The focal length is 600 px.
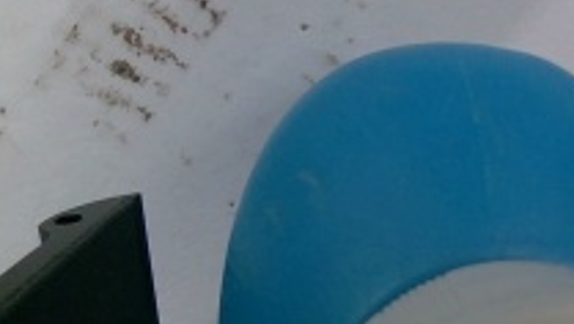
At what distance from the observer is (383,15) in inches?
8.47

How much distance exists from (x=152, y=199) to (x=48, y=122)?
44 millimetres

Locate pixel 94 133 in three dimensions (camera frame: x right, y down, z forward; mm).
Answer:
(-66, -10, 223)

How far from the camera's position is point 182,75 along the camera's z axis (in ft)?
0.723

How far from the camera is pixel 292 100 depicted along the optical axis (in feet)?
0.717

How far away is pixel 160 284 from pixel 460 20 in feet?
0.479

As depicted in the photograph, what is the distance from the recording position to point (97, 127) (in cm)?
22.3

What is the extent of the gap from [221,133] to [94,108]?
0.044m

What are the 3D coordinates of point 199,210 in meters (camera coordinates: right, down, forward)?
(-0.031, 0.018, 0.223)

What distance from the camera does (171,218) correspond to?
22.4cm

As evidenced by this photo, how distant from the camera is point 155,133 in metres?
0.222

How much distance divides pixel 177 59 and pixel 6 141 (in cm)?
6.6

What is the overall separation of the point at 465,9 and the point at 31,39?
0.500 feet

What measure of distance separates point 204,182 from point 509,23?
0.413ft

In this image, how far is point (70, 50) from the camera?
0.728 ft

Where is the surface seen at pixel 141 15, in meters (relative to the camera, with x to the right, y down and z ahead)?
(-0.049, -0.051, 0.220)

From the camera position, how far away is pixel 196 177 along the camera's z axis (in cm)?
22.2

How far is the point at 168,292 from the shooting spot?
8.87 inches
